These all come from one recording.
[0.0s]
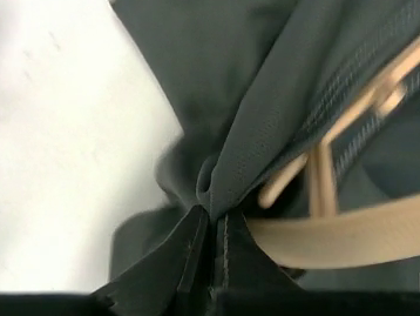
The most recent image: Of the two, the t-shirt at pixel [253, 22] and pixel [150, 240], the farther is pixel [150, 240].
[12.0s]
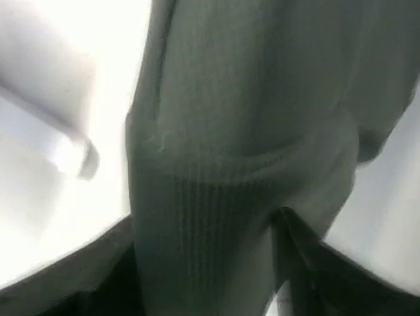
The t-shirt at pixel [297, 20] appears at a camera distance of 11 cm.
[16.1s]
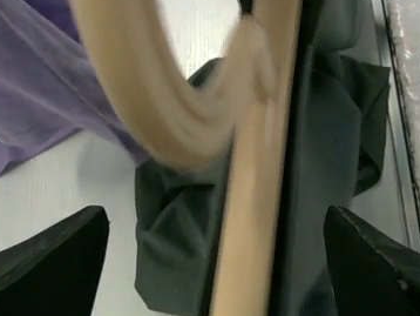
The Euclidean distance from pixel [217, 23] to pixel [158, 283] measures 25 cm.
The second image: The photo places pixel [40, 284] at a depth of 9 cm.
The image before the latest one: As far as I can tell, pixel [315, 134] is 13 cm from the camera.
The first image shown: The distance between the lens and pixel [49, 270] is 31 cm.
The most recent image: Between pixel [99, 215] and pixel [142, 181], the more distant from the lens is pixel [142, 181].
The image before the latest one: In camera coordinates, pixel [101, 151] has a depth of 40 cm.
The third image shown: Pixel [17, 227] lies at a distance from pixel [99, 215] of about 33 cm.
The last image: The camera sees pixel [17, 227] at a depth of 43 cm.
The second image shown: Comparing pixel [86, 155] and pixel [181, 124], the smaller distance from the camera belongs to pixel [181, 124].
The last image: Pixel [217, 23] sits 45 cm from the camera.
